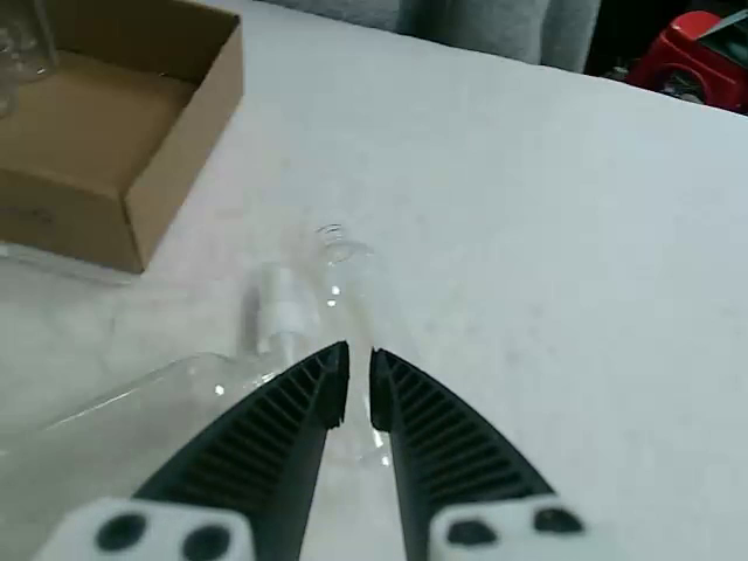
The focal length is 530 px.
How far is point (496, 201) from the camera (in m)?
0.327
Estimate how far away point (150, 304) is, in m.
0.242
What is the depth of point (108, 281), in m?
0.244
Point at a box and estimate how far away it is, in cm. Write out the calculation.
Location: (105, 117)
Edges: (17, 101), (210, 149)
Span in the image = √((210 − 17)² + (149 − 101)²) = 199 px
Physical span ≈ 11.4 cm
Distance = focal length × physical span ÷ span in the image = 530 × 11.4 ÷ 199 = 30.4 cm
